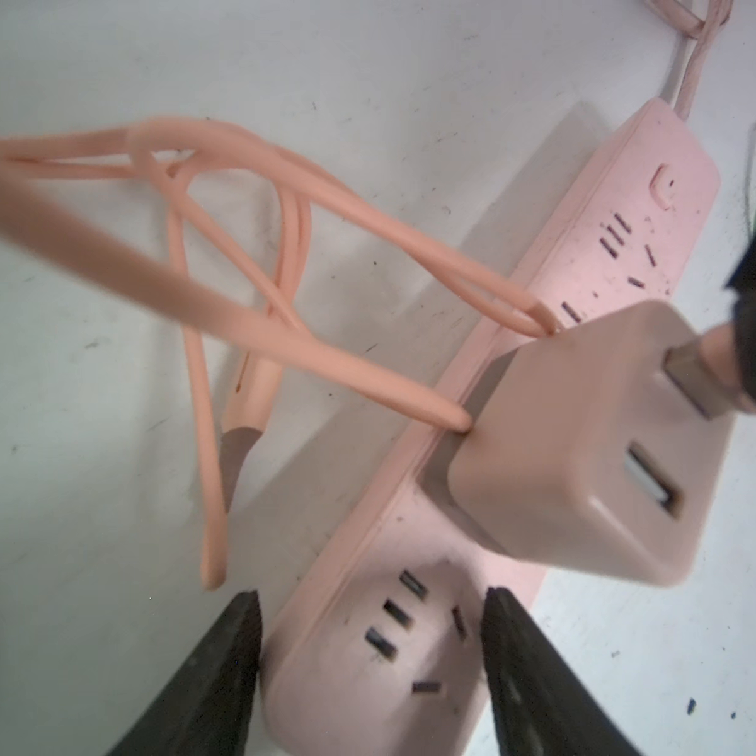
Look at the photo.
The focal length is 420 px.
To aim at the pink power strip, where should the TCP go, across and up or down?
Right by 0.0 centimeters, down by 0.4 centimeters
